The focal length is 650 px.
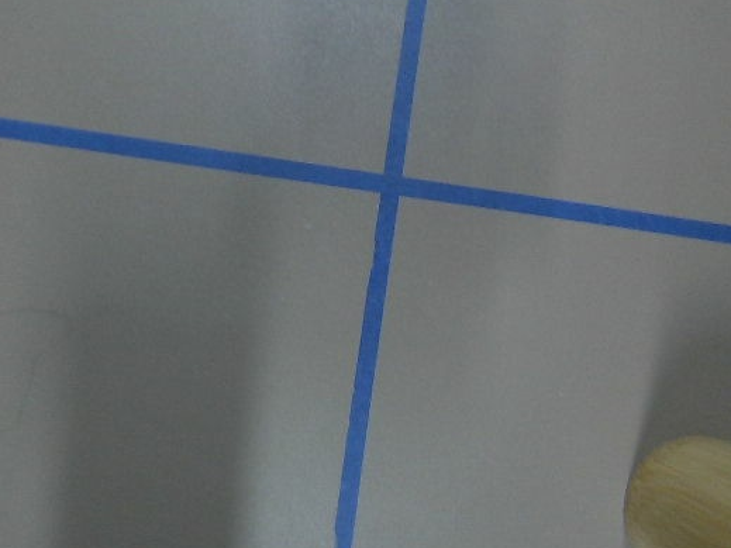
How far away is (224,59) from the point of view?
341 millimetres

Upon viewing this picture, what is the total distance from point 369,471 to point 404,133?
0.586ft

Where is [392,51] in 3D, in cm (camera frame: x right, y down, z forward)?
(1.4, -11.8, 34.6)

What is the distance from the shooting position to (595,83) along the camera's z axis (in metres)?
0.352

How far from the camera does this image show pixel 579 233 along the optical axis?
350 mm

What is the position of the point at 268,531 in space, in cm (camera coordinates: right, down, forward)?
(-5.0, 13.3, 33.6)

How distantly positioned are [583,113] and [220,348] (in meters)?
0.230

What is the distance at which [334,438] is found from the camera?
1.113ft

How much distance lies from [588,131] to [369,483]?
22.0 centimetres

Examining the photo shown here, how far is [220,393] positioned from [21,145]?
0.536 ft

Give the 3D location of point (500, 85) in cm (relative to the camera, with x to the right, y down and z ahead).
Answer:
(7.2, -10.1, 34.9)

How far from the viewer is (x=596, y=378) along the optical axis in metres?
0.348

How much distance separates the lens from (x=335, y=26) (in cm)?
34.5

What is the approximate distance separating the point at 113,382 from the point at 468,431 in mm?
186

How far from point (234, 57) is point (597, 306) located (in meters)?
0.233

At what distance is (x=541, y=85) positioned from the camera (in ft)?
1.149

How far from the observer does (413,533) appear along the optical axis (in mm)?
340

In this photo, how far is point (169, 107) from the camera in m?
0.338
